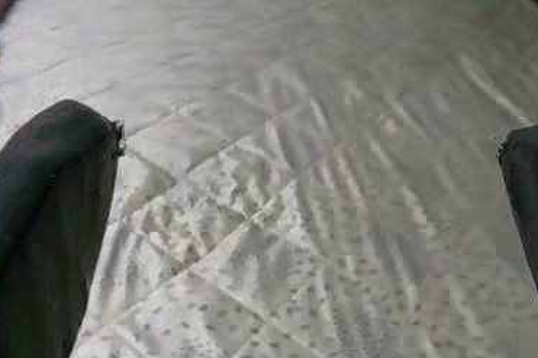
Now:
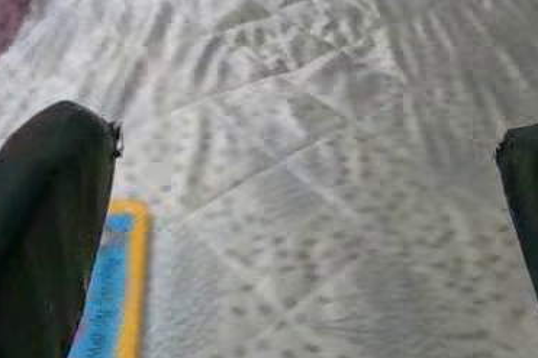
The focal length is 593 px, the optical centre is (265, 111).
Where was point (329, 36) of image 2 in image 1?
[238, 203]
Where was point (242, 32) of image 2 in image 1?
[149, 213]
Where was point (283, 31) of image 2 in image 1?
[191, 204]
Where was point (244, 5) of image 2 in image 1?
[149, 177]
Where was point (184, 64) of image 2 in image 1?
hidden
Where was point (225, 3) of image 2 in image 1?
[129, 179]
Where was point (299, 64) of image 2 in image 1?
[209, 248]
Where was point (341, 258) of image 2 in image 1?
out of view
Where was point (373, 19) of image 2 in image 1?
[281, 172]
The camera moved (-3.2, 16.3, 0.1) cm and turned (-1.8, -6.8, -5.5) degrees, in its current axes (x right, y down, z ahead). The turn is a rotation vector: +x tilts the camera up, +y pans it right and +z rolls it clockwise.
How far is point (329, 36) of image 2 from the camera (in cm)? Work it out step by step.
In image 1: (238, 203)
Lens distortion: small
Corrected for the turn = (238, 203) rotated by (1.8, 6.8, 5.5) degrees = (301, 184)
Disparity in y = 184 - 36 = 148 px
Pixels from centre = 184 - 111 = 73 px
Depth = (focal length · move down - pixels from centre · move ahead) / disparity = (593 · 16.3 - 73 · 0.1) / 148 = (9665.9 - 7.3) / 148 = 9658.6 / 148 = 65.3 cm
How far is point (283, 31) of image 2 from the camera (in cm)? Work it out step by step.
In image 1: (191, 204)
Lens distortion: small
Corrected for the turn = (191, 204) rotated by (1.8, 6.8, 5.5) degrees = (254, 180)
Disparity in y = 180 - 31 = 149 px
Pixels from centre = 180 - 111 = 69 px
Depth = (focal length · move down - pixels from centre · move ahead) / disparity = (593 · 16.3 - 69 · 0.1) / 149 = (9665.9 - 6.9) / 149 = 9659 / 149 = 64.8 cm
